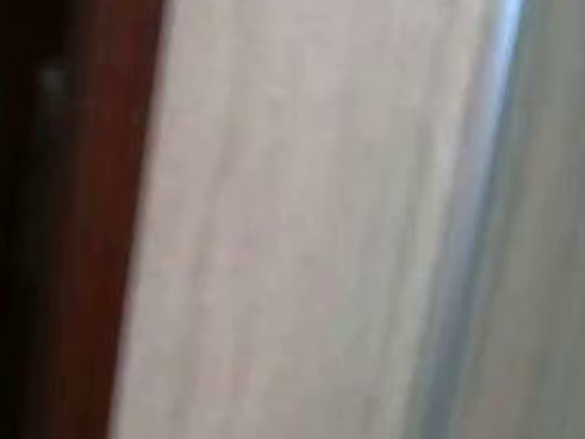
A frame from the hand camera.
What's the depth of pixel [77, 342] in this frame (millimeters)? ~498 mm
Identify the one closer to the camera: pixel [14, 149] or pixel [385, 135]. Pixel [14, 149]
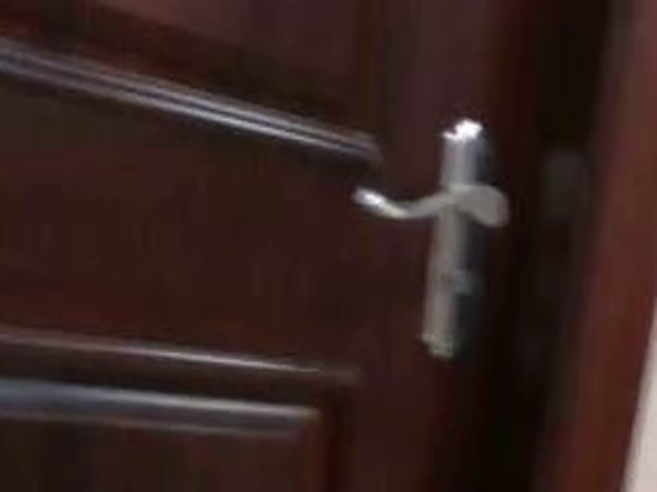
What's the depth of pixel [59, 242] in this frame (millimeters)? ~547 mm
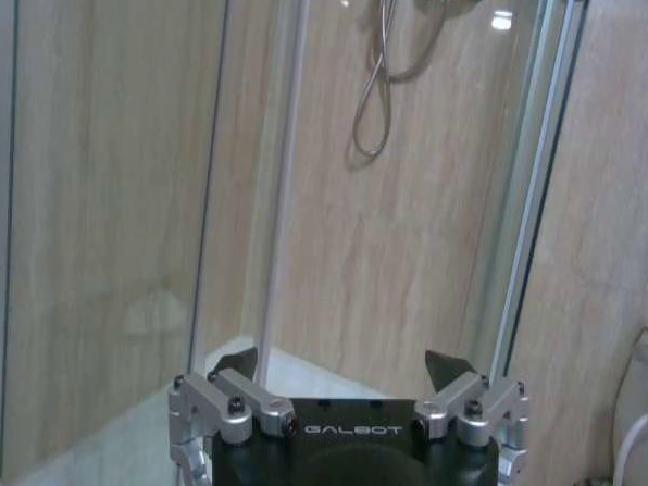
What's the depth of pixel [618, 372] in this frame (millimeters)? ~1021 mm
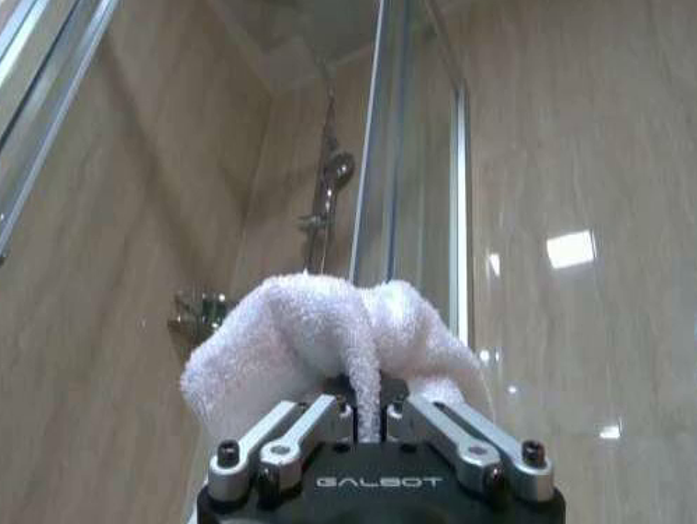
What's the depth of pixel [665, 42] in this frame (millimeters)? ~1181 mm
